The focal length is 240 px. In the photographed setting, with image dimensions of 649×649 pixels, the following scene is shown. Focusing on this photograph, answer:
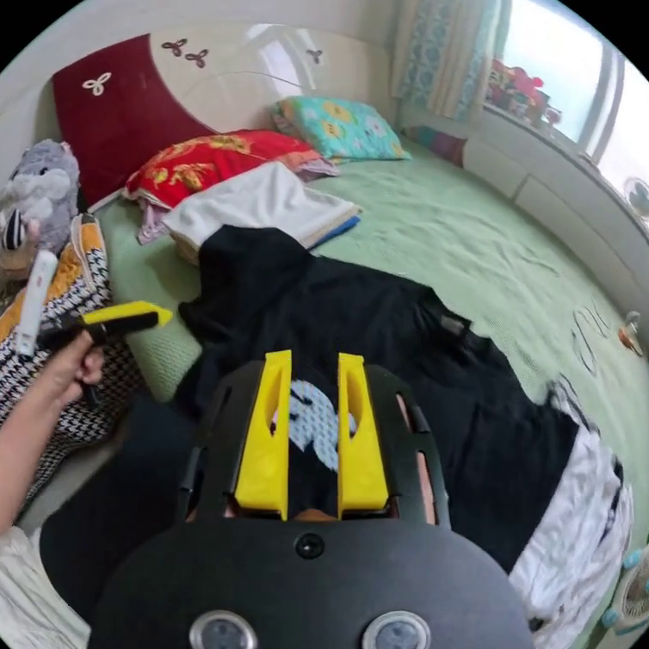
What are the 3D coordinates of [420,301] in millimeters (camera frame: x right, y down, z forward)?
(160, -41, 387)

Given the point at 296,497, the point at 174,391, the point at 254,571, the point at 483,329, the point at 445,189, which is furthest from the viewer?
the point at 445,189

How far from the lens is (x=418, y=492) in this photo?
5.4 centimetres

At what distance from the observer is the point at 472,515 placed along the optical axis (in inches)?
7.54

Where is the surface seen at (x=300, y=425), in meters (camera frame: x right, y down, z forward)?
(-0.029, 0.121, 0.272)

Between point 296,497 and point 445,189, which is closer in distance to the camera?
point 296,497

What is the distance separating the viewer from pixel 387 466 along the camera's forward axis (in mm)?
62

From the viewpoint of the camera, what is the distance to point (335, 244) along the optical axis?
467 millimetres

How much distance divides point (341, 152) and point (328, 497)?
0.94 meters

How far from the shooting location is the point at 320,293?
0.38 meters

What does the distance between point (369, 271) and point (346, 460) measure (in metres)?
0.37

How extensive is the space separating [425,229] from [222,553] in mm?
654

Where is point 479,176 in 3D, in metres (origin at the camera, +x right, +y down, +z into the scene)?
(0.825, -0.829, 1.027)

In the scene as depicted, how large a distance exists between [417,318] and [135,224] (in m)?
0.67

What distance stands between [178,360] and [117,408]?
0.54 meters

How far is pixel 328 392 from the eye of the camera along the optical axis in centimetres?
30.0

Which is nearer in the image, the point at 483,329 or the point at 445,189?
the point at 483,329

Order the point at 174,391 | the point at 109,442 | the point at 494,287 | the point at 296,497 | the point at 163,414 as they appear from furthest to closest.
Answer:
the point at 109,442 > the point at 494,287 > the point at 174,391 > the point at 163,414 > the point at 296,497

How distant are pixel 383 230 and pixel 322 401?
41.1 centimetres

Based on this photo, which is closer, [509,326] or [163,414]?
[163,414]

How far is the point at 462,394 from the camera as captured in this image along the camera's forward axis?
1.010 ft

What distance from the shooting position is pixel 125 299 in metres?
0.37

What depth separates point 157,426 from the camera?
0.820 ft
